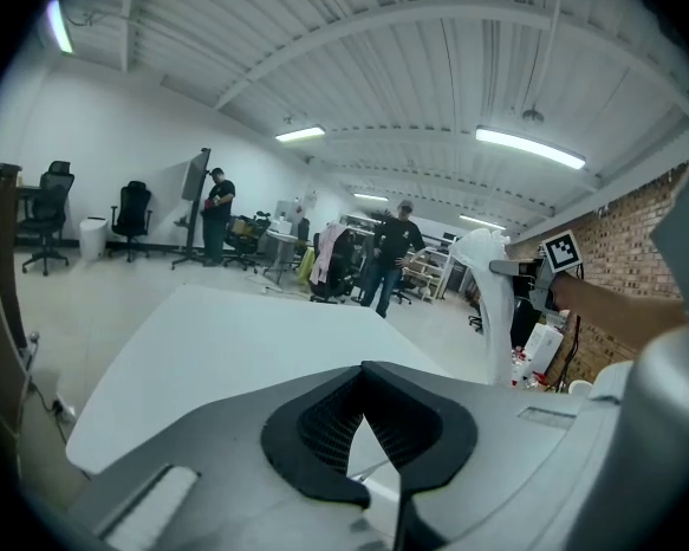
Input: Please tell me the depth of the spot at (x=379, y=303) as seen from the camera. I need it in m. Return JSON.
Output: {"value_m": 2.30}
Input: What's the camera's distance to the spot at (x=402, y=176), in m? Return JSON.
Output: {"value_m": 3.53}
Input: what is distance of the spot at (x=426, y=208) to the camera
I need it in m. Return JSON.
Output: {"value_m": 4.66}
Input: Is the spot at (x=379, y=234) nearer than 0.9 m to the camera or not? Return JSON.
Output: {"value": false}
Input: Please verify whether the lens is less than 3 m from the spot at (x=459, y=368). Return JSON.
Output: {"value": true}
Input: Distance, the spot at (x=374, y=134) to the spot at (x=402, y=176), in m? Return JSON.
Output: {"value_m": 1.46}
Input: Give the depth of the spot at (x=449, y=335) relative to the camera. I need it in m. Return JSON.
Output: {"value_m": 2.66}
Input: Find the distance between the spot at (x=374, y=134) and the camera. I need it in m. Return JSON.
Output: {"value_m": 2.33}
